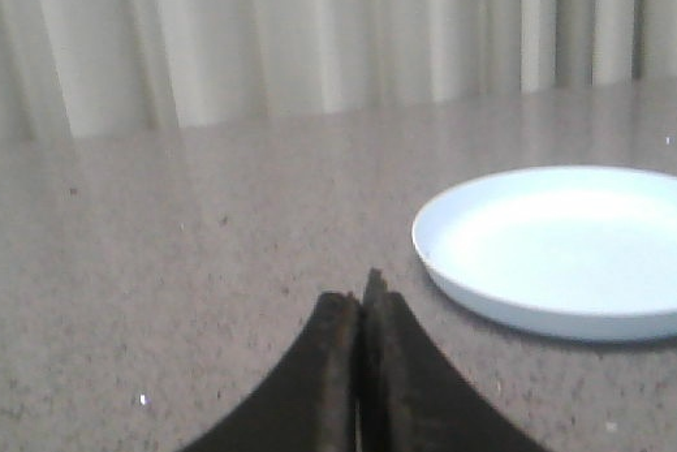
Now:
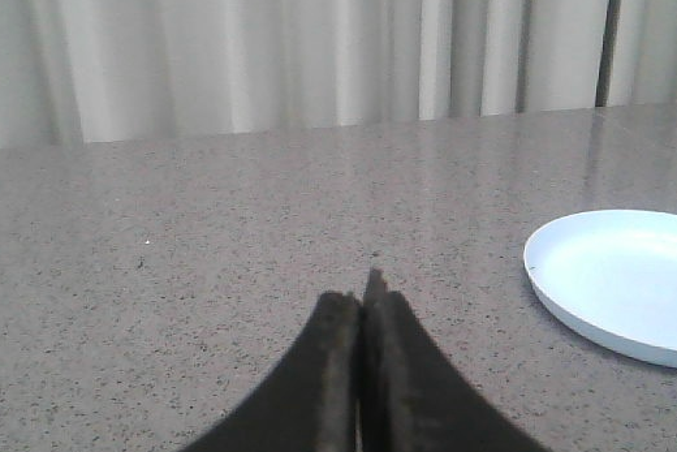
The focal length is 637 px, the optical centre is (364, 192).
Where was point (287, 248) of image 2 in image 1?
[377, 211]
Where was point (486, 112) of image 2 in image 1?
[598, 82]
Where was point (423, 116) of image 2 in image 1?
[526, 88]
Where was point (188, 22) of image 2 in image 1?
[278, 2]
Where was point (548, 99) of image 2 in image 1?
[671, 65]
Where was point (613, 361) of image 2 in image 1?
out of view
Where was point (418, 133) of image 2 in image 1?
[521, 106]
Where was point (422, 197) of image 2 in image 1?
[528, 162]
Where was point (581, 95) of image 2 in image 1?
out of view
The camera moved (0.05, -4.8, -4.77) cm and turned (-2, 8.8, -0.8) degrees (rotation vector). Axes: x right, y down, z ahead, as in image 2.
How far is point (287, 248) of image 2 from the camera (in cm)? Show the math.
In image 1: (377, 211)
Lens distortion: small
Without the rotation = (377, 211) rotated by (2, -8.8, 0.8) degrees = (279, 188)
Shift in y = 188 - 248 = -60 px
Pixels from centre = 188 - 192 = -4 px
Depth = (focal length * move down - pixels from centre * move ahead) / shift = (637 * (-4.8) - (-4) * (-4.77)) / (-60) = (-3057.6 - 19.08) / (-60) = -3076.68 / (-60) = 51.3 cm
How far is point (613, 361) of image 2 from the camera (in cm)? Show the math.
In image 1: out of view, so can't triangulate
Depth by eye ≈ 37.8 cm
